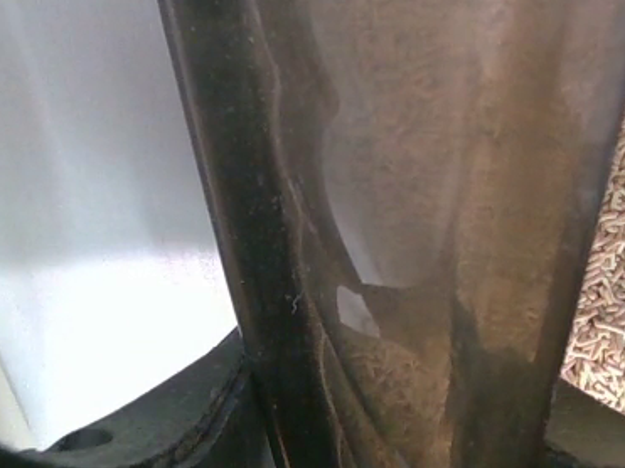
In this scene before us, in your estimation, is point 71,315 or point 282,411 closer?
point 282,411

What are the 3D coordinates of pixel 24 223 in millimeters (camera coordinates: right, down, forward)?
(-63, -2, 151)

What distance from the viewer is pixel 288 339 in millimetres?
88

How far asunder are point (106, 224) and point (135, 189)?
1.1 cm

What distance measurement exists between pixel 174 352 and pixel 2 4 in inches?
3.47

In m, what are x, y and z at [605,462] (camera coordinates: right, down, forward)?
(0.027, 0.021, 0.059)

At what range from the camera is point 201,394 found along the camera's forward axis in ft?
0.305

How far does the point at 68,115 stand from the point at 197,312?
0.056 meters

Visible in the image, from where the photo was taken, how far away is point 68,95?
0.465 ft

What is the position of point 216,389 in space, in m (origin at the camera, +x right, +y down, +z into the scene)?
(-0.013, 0.022, 0.095)

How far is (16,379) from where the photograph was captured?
16.6 centimetres

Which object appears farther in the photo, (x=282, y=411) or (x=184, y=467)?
(x=282, y=411)

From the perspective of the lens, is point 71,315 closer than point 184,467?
No

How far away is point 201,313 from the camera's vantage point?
0.168m

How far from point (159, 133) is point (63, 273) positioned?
4.1 centimetres

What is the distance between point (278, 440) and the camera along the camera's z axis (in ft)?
0.330

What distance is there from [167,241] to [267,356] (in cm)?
7.3

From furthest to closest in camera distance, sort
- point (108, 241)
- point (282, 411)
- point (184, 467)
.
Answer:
point (108, 241) > point (282, 411) > point (184, 467)

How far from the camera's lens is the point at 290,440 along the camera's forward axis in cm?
9.8

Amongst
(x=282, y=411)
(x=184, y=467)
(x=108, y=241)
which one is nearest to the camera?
(x=184, y=467)

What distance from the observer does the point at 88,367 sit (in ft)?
0.554

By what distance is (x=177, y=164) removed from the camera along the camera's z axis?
0.152 meters
